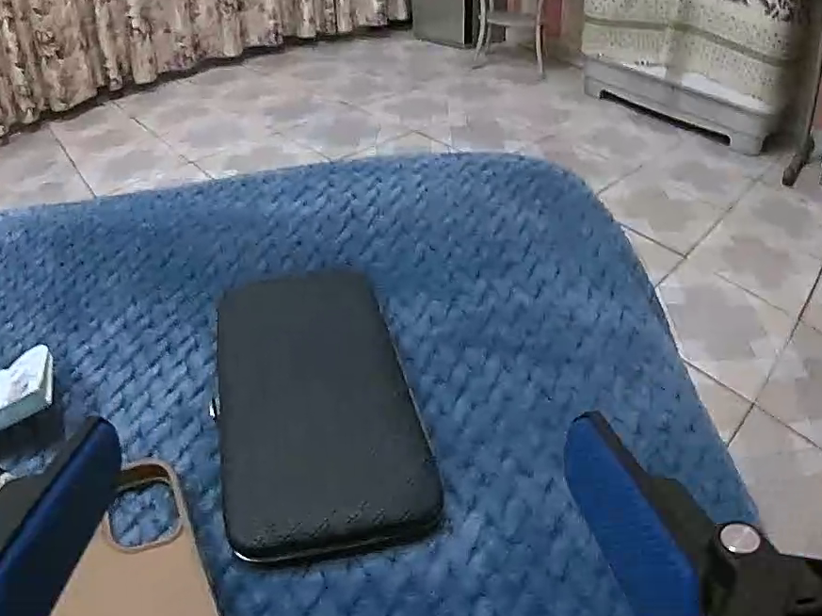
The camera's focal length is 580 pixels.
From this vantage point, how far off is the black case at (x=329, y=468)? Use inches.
8.2 in
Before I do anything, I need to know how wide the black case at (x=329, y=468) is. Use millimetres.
79 mm
